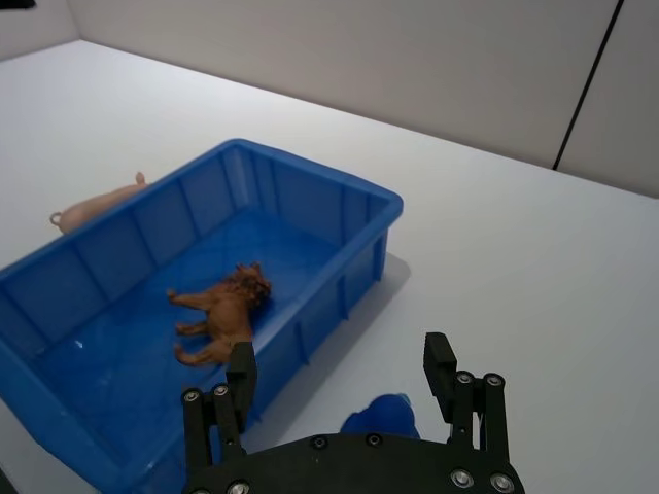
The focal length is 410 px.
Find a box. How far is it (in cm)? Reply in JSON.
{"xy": [310, 170], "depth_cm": 33.3}
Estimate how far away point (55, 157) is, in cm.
51.3
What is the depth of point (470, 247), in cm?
36.3
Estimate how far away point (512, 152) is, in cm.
47.6
